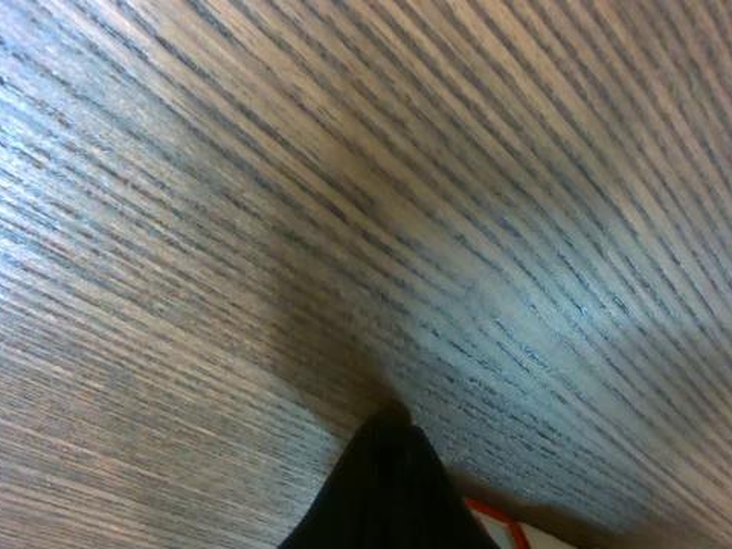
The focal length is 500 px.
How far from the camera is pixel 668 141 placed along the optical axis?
0.239 feet

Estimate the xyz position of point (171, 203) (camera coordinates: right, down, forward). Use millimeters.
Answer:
(-27, -10, 69)

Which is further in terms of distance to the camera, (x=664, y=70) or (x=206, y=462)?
(x=206, y=462)

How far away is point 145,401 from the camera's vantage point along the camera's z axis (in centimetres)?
8.5

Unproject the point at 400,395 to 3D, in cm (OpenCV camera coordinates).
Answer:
(0.6, 2.2, 9.2)

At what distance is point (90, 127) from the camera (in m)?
0.064

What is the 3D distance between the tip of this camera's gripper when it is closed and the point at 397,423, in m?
0.006

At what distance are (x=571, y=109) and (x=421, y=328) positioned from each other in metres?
0.042

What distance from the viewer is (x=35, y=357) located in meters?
0.079

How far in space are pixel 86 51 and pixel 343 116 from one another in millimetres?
31

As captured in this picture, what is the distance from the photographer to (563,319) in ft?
0.288

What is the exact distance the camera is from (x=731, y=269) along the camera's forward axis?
0.087m

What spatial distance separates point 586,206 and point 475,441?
5.2cm

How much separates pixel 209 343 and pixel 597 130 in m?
0.068

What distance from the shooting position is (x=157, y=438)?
9.0 centimetres

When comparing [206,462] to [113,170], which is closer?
[113,170]

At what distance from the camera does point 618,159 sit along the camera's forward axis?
74 millimetres

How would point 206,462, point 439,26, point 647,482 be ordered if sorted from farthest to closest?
point 647,482, point 206,462, point 439,26

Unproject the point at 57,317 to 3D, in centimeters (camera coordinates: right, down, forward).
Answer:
(-4.6, 0.6, 7.6)

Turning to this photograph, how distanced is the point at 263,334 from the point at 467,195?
0.129ft

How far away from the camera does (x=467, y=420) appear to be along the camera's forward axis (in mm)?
97

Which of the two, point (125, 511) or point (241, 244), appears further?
point (125, 511)

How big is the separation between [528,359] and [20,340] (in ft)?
0.276

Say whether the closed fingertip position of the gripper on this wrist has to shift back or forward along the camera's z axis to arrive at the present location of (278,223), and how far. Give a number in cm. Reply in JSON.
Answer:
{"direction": "back", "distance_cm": 2.2}

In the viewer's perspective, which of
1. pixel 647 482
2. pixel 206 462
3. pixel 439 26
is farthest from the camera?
pixel 647 482

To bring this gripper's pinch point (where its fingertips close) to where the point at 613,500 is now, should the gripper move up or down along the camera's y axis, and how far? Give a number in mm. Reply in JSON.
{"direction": "down", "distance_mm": 22}

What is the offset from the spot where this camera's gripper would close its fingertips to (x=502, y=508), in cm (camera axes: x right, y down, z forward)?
(2.7, 2.0, 1.8)
